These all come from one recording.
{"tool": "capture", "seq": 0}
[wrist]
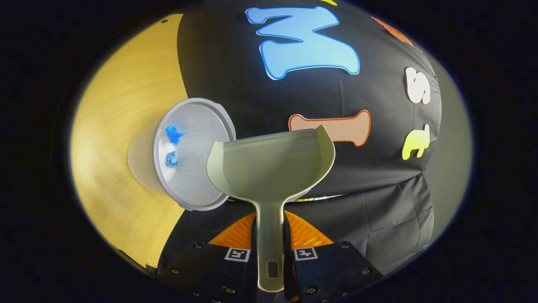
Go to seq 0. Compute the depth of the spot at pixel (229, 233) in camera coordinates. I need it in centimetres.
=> 9.3 cm
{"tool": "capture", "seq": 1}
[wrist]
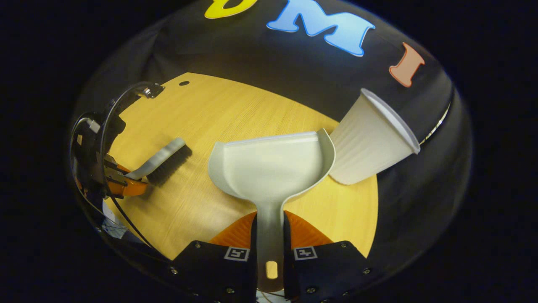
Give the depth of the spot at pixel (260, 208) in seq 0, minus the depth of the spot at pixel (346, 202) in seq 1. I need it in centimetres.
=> -14.1 cm
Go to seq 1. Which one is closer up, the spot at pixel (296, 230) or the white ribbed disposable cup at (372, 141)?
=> the spot at pixel (296, 230)
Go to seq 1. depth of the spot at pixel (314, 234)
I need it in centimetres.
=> 8.8 cm
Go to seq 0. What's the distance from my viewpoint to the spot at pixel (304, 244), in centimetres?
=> 7.8 cm
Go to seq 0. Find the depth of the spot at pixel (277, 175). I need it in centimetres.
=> 15.7 cm
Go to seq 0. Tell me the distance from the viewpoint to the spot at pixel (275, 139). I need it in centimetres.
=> 17.6 cm
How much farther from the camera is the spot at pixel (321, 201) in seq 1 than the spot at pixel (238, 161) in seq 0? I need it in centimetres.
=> 7.8 cm
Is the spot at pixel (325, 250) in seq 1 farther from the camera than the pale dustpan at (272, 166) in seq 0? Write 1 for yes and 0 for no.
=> 0
